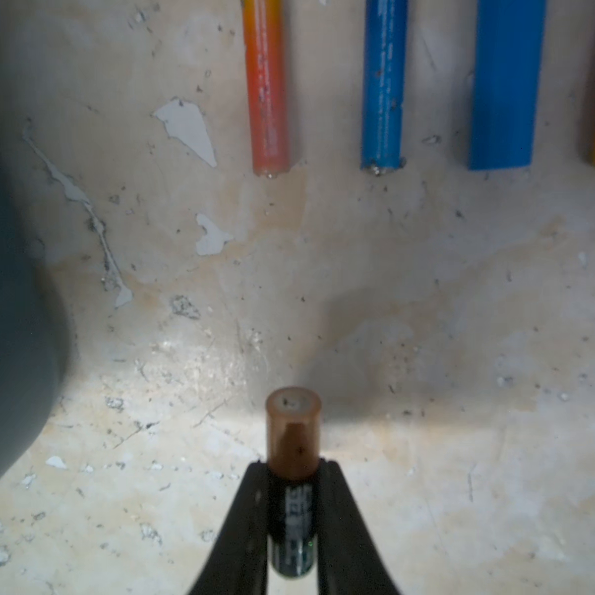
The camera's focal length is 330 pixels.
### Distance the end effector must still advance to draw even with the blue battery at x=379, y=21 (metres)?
Around 0.033 metres.

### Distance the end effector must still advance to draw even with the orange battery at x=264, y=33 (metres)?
Around 0.033 metres.

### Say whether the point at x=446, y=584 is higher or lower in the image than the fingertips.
Lower.

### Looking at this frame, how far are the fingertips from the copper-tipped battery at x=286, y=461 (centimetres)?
Around 2.0 centimetres.

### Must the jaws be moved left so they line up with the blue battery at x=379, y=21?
No.

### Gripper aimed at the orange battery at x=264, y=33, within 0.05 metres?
No.

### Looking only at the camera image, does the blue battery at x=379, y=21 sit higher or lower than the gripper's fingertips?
Higher.

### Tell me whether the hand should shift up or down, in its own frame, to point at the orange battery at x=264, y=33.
Up.

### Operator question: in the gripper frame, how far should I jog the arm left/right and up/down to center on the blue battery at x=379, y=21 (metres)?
Right: 0.023 metres / up: 0.106 metres.

